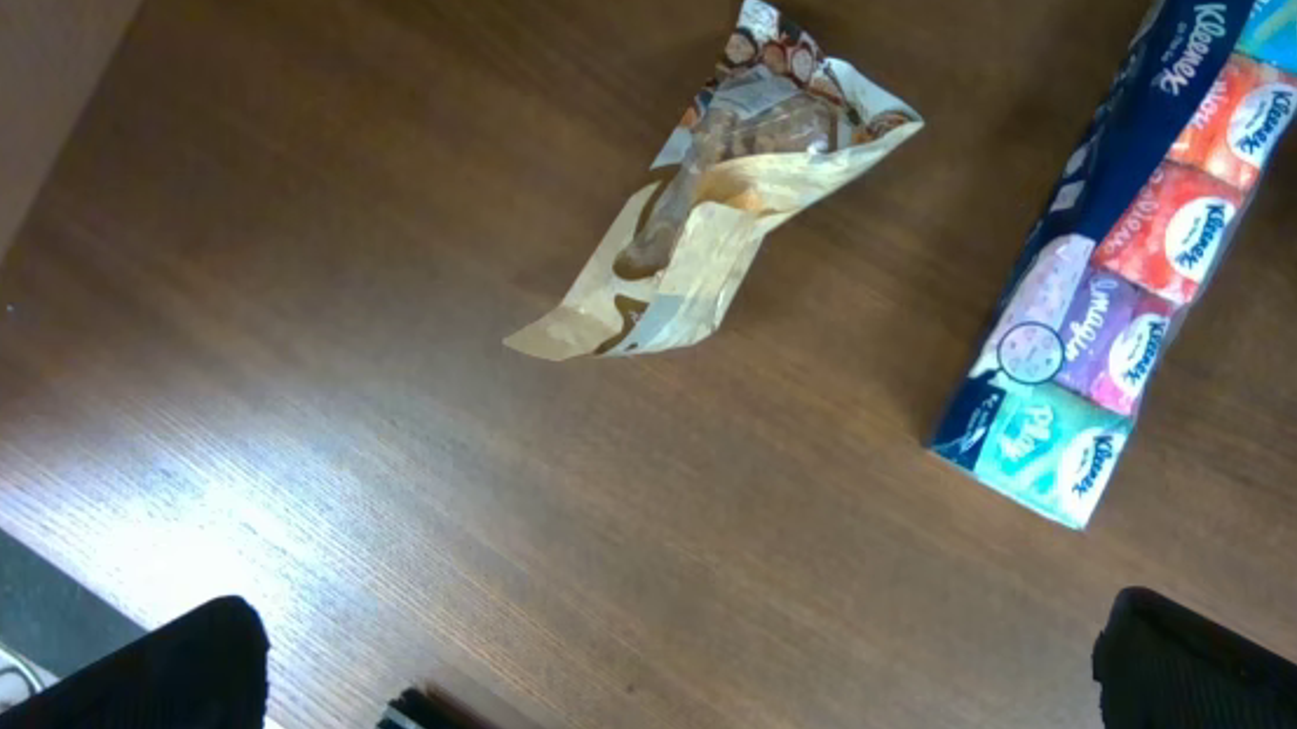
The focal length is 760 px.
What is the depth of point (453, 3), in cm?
43.2
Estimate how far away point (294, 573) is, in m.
0.43
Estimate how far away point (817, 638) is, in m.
0.39
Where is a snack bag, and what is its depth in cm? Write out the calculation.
Location: (791, 123)
Endpoints: (629, 353), (835, 59)
Size in the image = sqrt((835 - 629)**2 + (353 - 59)**2) = 359 px
True size ~ 16.6 cm
Distance = focal length * true size / size in the image = 760 * 16.6 / 359 = 35.1 cm
